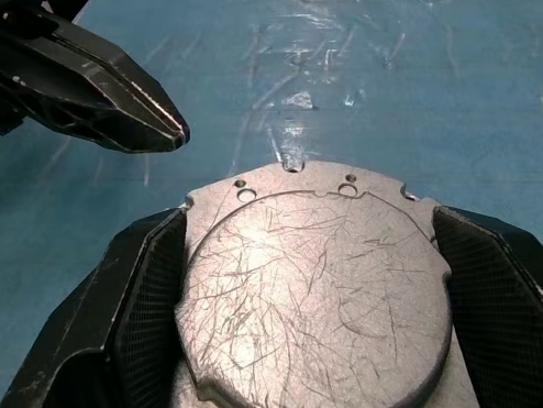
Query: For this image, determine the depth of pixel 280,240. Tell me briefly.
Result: Maybe 9.0 centimeters.
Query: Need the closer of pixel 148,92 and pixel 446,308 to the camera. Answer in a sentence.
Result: It's pixel 446,308.
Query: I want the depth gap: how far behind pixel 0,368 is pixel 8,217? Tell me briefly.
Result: Around 4.2 centimeters, I think.
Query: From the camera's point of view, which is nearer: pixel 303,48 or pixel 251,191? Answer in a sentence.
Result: It looks like pixel 251,191 is nearer.
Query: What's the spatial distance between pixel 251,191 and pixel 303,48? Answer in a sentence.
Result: My estimate is 16.9 centimeters.
